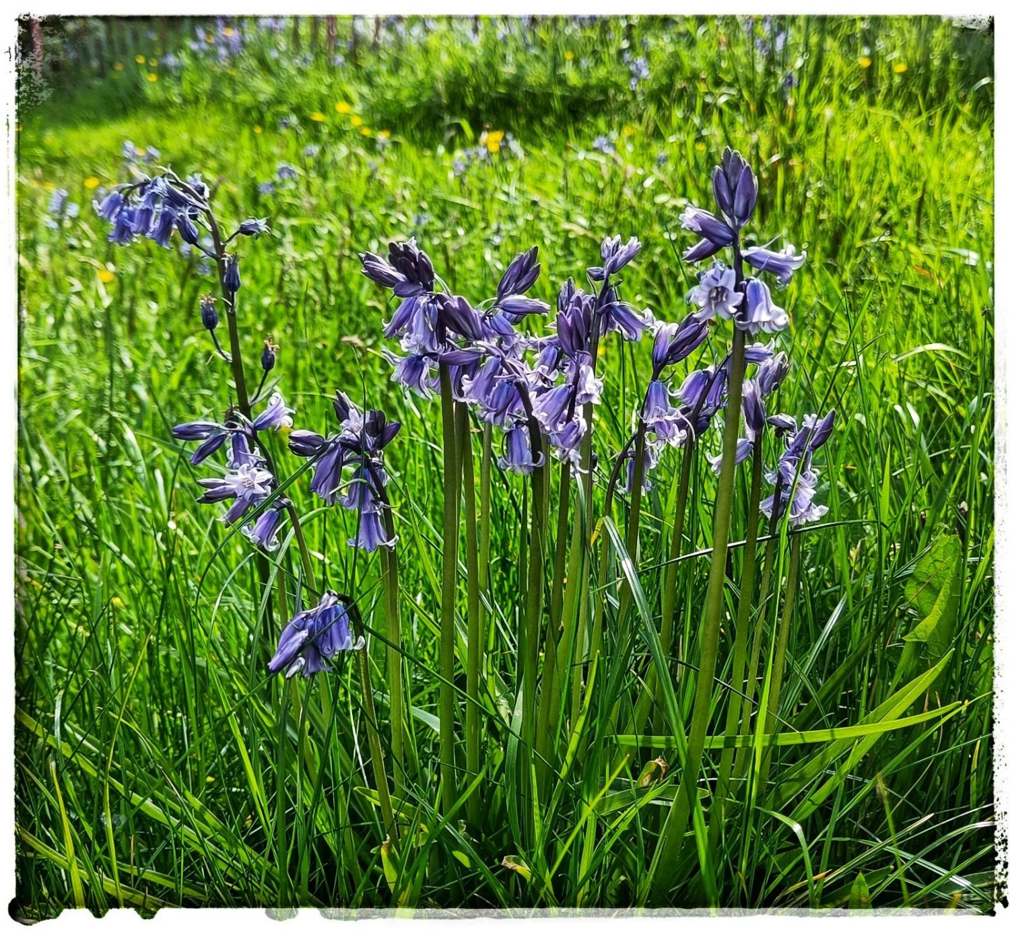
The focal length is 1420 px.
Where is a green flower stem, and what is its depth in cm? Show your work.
Pixel: (709, 625)
Endpoints: (664, 888), (741, 330)
Span in pixels = sqrt((741 - 664)^2 + (888 - 330)^2) = 563 px
Physical span: about 27.9 cm
Distance = focal length * physical span / span in pixels = 1420 * 27.9 / 563 = 70.4 cm
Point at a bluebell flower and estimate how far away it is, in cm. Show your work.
Pixel: (314, 638)
Endpoints: (275, 672), (347, 610)
Span in pixels = sqrt((347 - 275)^2 + (672 - 610)^2) = 95 px
Physical span: about 4.8 cm
Distance = focal length * physical span / span in pixels = 1420 * 4.8 / 95 = 71.7 cm
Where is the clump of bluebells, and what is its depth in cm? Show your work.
Pixel: (539, 450)
Endpoints: (96, 207), (799, 546)
Span in pixels = sqrt((799 - 96)^2 + (546 - 207)^2) = 780 px
Physical span: about 40.5 cm
Distance = focal length * physical span / span in pixels = 1420 * 40.5 / 780 = 73.7 cm
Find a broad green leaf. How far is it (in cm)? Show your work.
Pixel: (935, 595)
Endpoints: (928, 656), (943, 536)
Span in pixels = sqrt((943 - 928)^2 + (656 - 536)^2) = 121 px
Physical span: about 7.0 cm
Distance = focal length * physical span / span in pixels = 1420 * 7.0 / 121 = 82.1 cm
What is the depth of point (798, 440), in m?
0.761
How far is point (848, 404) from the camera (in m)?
0.977
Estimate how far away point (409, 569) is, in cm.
95.9
